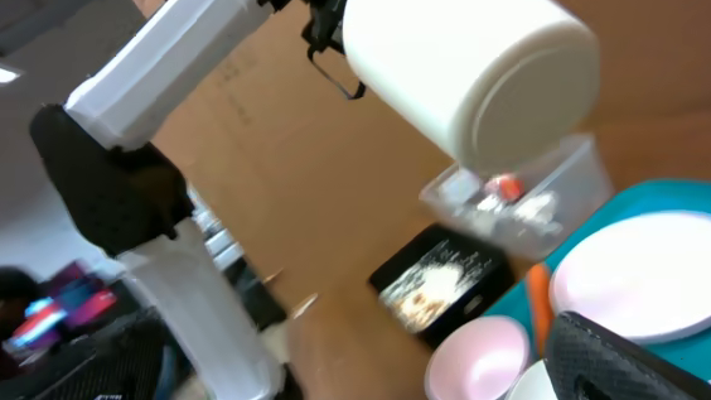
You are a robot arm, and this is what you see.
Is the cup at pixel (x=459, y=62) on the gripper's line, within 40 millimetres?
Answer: No
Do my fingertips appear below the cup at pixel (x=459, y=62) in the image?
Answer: Yes.
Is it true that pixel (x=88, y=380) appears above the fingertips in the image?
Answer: No.
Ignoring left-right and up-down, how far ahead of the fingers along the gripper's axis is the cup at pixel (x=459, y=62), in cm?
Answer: 6.7 centimetres.
